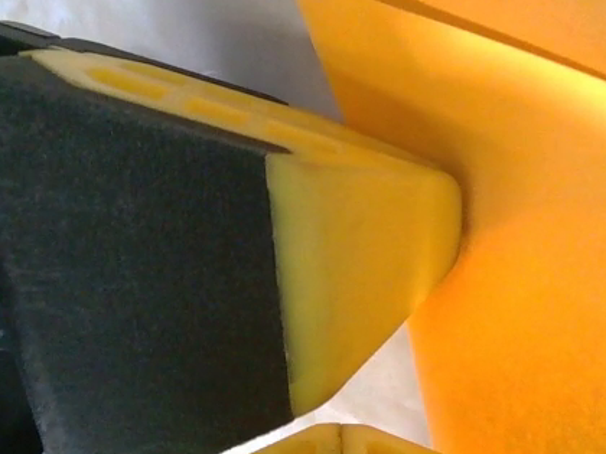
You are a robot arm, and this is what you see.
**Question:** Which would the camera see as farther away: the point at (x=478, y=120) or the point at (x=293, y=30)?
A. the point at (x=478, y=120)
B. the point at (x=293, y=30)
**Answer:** B

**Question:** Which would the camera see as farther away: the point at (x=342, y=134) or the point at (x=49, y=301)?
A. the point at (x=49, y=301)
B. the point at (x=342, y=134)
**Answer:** B

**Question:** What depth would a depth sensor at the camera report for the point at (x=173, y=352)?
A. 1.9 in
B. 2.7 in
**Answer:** B

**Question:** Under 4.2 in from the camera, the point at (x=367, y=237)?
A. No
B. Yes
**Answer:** B

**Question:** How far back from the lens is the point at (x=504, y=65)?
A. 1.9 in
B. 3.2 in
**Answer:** B

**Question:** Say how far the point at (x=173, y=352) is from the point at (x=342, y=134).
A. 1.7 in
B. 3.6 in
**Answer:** A

